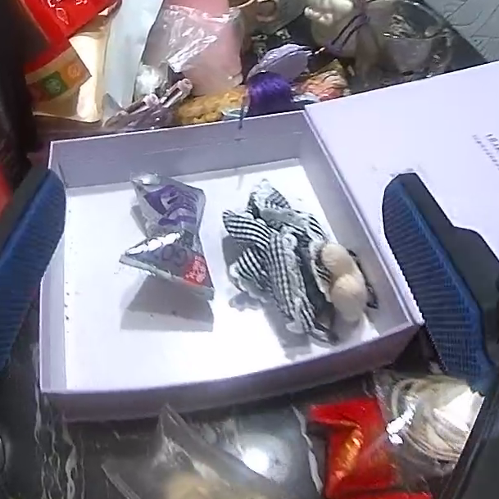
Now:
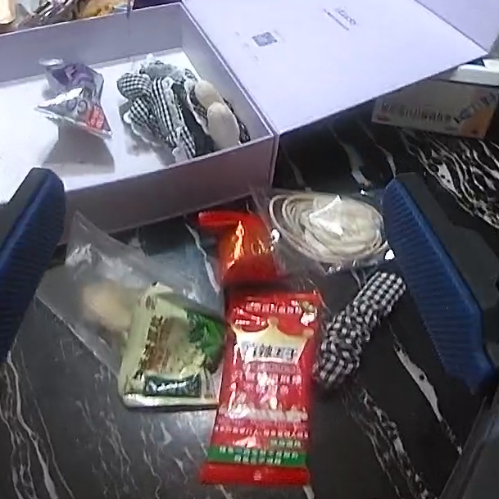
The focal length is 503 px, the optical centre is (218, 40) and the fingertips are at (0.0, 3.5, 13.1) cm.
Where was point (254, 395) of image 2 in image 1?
out of view
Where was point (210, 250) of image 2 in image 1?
[315, 438]
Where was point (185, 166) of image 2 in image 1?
[305, 361]
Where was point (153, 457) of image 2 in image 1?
out of view
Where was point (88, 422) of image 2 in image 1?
out of view
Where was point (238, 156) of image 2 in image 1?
[368, 348]
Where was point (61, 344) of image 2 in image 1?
out of view
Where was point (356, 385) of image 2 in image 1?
out of view
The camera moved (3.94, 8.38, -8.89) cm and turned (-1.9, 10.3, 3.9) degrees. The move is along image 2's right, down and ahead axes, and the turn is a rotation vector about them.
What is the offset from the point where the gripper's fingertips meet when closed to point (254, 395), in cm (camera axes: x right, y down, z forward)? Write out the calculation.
Match in image 1: out of view, so can't triangulate
Depth ≈ 23.7 cm
Right of the camera ≈ 2.1 cm
Down from the camera ≈ 20.4 cm
Offset = (right, down, depth) − fingertips = (2.1, 20.4, 23.7) − (0.0, 3.5, 13.1) = (2.1, 16.9, 10.6) cm
Between the fingers? no
